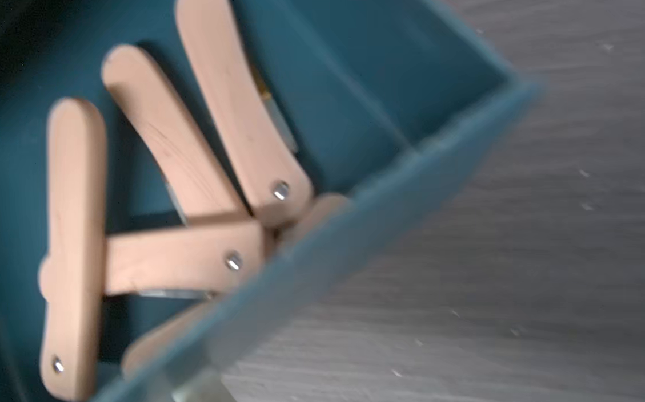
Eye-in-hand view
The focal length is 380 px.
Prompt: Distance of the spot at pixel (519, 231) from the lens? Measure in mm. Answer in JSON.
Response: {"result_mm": 195}

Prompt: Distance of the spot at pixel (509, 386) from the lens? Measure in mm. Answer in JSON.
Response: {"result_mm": 180}

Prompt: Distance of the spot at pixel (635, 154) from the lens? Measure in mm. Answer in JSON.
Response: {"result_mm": 195}

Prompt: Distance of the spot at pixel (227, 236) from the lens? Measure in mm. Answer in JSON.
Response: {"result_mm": 117}

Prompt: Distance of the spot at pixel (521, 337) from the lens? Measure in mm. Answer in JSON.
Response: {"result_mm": 184}

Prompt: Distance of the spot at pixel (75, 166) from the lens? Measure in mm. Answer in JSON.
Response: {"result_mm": 118}

